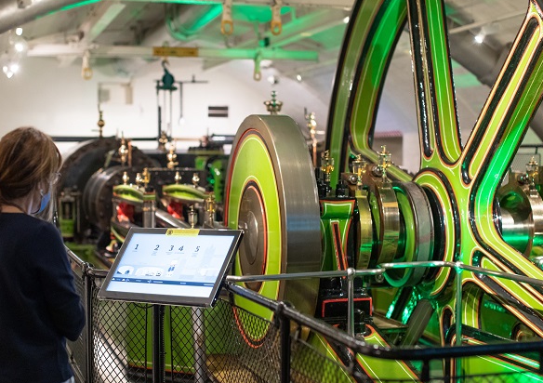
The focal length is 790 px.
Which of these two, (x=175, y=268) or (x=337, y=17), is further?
(x=337, y=17)

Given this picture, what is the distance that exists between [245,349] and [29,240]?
7.01 feet

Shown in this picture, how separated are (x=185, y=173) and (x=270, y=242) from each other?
184 inches

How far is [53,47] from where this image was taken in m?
14.0

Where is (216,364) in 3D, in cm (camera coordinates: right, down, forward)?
(-26, 81, 368)

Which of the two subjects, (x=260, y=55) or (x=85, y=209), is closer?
(x=85, y=209)

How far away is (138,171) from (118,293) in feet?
18.5

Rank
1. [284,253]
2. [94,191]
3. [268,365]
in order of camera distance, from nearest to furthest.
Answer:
[268,365], [284,253], [94,191]

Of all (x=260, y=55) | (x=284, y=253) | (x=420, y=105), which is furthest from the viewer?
(x=260, y=55)

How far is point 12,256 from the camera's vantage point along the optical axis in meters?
1.90

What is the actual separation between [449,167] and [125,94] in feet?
50.4

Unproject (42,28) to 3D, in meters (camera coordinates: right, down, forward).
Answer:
(-3.97, -2.83, 13.72)

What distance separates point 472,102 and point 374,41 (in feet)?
27.0

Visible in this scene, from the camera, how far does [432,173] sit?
4142 millimetres

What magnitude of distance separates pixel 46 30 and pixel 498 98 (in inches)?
463

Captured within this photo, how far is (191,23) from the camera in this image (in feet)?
43.1

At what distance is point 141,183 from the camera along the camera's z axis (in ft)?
26.1

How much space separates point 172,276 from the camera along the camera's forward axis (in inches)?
107

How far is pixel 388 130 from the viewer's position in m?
17.4

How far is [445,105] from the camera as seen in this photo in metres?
4.27

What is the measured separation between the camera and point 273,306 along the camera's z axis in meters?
2.26

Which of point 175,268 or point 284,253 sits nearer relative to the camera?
point 175,268

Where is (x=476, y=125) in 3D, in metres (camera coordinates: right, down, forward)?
(1.01, -0.33, 3.88)
